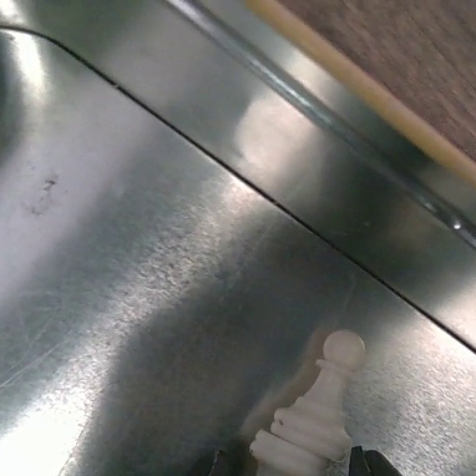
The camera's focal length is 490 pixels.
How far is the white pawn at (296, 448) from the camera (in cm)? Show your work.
True size ~ 1.2 cm
Opposite edges: (271, 431), (326, 468)
Apparent size = sqrt((326 - 271)**2 + (468 - 431)**2) = 66 px
Depth = focal length * true size / apparent size = 490 * 1.2 / 66 = 8.9 cm
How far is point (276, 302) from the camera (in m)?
0.104
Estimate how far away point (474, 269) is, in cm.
7.6
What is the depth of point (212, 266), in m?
0.102
